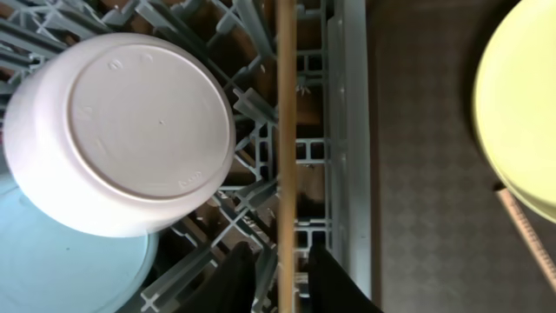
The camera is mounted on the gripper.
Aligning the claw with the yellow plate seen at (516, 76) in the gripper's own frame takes 17 cm to the right and 4 cm up.
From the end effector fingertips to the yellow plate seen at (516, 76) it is 22 cm.
